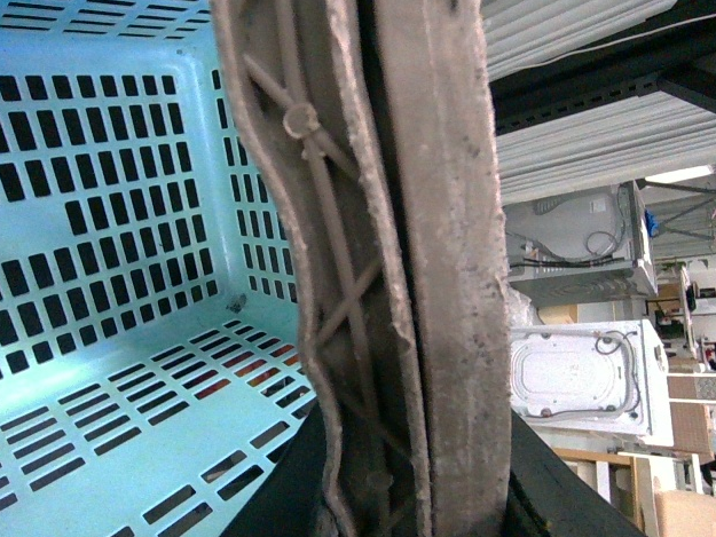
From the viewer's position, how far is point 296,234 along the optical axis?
2.99 inches

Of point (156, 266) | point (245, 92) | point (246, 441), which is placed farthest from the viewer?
point (156, 266)

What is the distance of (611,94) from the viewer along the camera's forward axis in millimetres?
683

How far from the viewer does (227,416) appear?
26.8 centimetres

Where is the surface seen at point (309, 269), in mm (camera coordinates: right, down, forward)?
(-8, 0, 76)

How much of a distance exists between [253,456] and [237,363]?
0.084 meters

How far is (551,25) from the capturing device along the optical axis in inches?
23.73

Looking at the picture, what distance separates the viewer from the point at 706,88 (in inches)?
24.73

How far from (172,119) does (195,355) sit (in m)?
0.165

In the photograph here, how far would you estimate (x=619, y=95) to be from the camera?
68.2 cm

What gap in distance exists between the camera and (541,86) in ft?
2.266

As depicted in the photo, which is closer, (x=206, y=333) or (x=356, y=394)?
(x=356, y=394)

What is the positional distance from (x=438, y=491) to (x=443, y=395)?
1.4 centimetres

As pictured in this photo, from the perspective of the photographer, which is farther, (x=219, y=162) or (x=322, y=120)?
(x=219, y=162)

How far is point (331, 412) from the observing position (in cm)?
7.8

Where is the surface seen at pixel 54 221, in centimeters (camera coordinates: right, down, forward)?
(-18.5, -2.9, 27.7)

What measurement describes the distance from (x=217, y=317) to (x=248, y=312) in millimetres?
25

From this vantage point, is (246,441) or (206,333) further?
(206,333)

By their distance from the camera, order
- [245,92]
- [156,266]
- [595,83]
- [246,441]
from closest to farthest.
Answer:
[245,92] → [246,441] → [156,266] → [595,83]

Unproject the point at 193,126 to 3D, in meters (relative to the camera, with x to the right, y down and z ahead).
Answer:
(-0.118, -0.101, 0.327)

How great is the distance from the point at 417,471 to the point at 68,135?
29.7 centimetres

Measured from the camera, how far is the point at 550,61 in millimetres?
653
